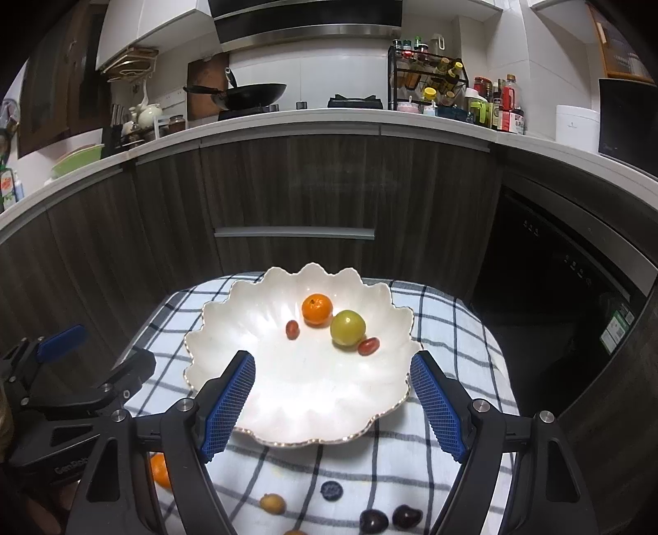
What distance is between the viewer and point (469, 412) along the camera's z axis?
0.227ft

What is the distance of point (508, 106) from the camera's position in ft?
1.770

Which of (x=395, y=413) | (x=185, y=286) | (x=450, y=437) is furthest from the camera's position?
(x=185, y=286)

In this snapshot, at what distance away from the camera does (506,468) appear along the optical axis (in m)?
0.173

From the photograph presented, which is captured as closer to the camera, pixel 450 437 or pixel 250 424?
pixel 450 437

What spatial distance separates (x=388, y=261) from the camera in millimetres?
878

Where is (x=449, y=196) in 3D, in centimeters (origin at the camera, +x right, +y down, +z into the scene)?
(37.0, -27.8, 71.5)

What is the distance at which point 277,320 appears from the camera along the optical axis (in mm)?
384

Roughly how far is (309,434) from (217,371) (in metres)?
0.142

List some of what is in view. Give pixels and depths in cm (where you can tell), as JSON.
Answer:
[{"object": "orange mandarin", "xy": [316, 309], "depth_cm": 36.4}, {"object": "white scalloped bowl", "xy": [296, 395], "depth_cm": 28.5}, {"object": "blueberry", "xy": [331, 489], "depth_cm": 18.2}, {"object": "yellow-green round fruit", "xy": [348, 328], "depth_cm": 32.7}, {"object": "small yellowish-brown fruit", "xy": [272, 503]}, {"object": "checked cloth", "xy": [452, 329], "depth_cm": 36.5}]

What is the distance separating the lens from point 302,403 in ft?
0.900

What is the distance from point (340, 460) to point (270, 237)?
0.763 m

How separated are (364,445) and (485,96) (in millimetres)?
1203

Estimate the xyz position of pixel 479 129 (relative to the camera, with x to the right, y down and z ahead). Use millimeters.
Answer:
(432, -458, 555)

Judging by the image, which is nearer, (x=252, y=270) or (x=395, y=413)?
(x=395, y=413)

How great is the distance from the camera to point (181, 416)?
0.211 ft

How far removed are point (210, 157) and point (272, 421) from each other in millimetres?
811

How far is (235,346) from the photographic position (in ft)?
1.091
